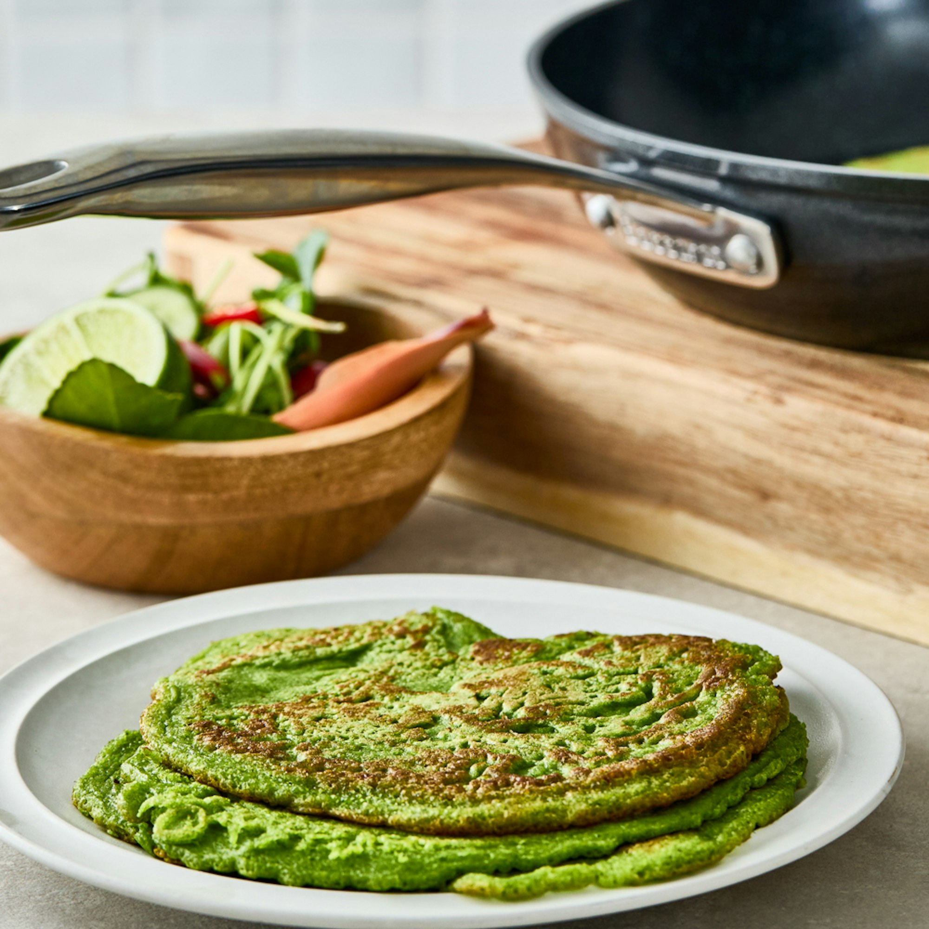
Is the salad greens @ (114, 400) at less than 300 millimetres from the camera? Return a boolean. False
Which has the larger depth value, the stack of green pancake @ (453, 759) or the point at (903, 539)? the point at (903, 539)
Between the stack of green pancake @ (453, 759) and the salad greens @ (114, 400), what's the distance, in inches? 8.1 inches or so.
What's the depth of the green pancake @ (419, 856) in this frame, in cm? I'd estimate 50.3 centimetres.
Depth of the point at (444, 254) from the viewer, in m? That's 0.876 metres.
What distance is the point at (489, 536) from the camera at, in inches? 30.8 inches from the camera.
